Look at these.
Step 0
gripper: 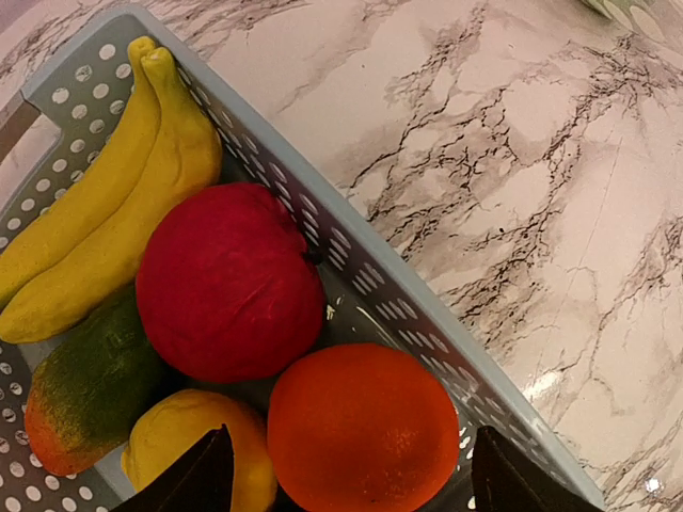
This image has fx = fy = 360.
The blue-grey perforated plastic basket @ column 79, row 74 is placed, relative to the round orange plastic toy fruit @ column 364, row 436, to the left in this shot.
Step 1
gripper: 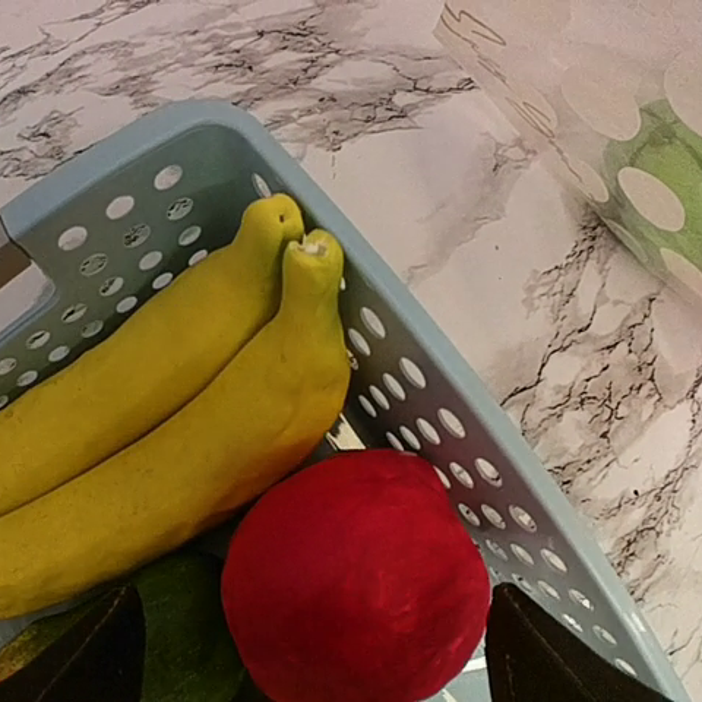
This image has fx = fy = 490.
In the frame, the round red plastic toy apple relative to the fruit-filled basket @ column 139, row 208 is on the right.
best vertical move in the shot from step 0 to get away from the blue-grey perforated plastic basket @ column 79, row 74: down
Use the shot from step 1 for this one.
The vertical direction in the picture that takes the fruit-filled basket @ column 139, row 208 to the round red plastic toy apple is down.
